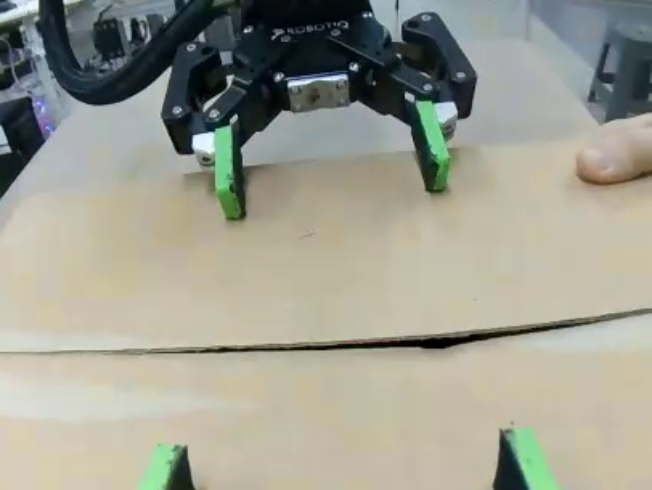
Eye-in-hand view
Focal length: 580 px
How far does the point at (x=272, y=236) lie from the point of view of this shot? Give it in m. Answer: ~0.240 m
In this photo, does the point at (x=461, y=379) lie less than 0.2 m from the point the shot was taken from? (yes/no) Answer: Yes
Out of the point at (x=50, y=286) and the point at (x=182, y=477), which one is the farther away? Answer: The point at (x=50, y=286)
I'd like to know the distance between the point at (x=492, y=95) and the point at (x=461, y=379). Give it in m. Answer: ~0.480 m
